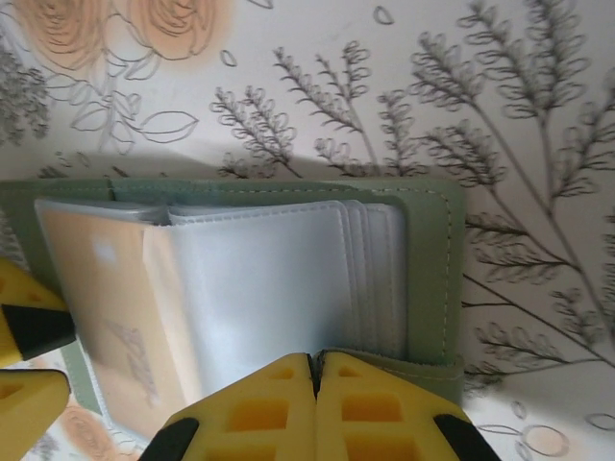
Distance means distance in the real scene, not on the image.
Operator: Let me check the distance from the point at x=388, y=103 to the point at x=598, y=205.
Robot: 4.4 cm.
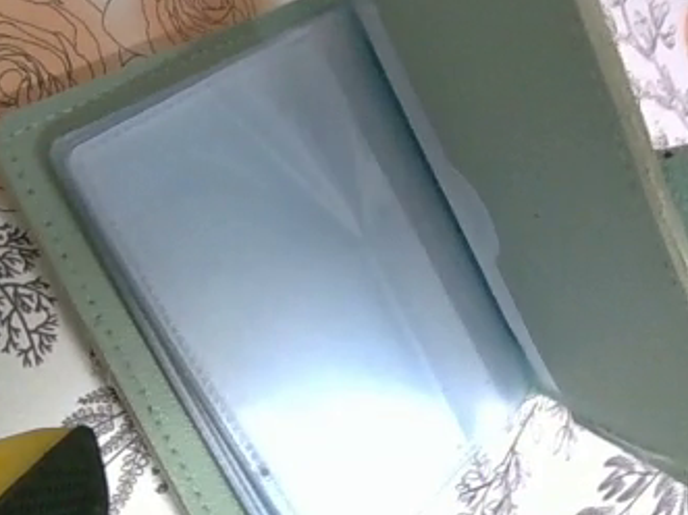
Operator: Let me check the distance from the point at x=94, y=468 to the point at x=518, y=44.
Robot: 7.5 cm.
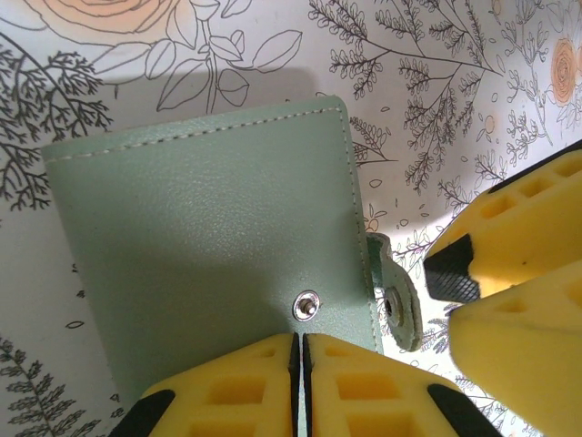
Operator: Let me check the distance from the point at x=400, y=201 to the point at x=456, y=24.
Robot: 8.2 cm.
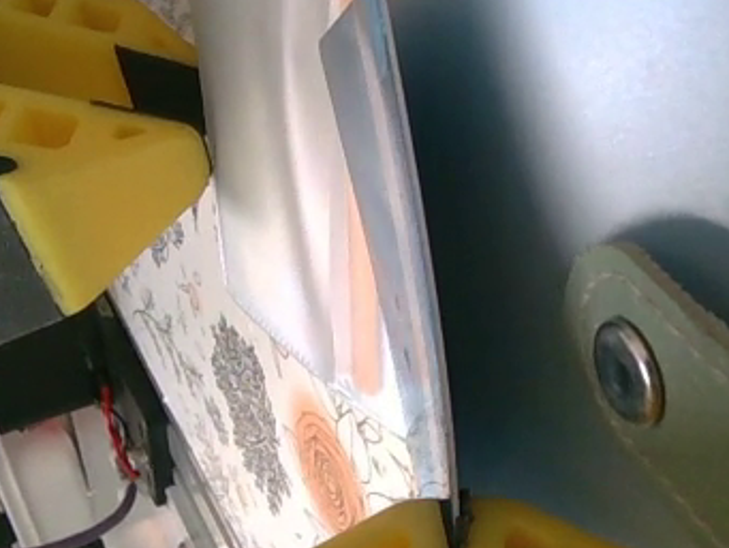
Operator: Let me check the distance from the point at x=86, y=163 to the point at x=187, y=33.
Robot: 7.2 cm.
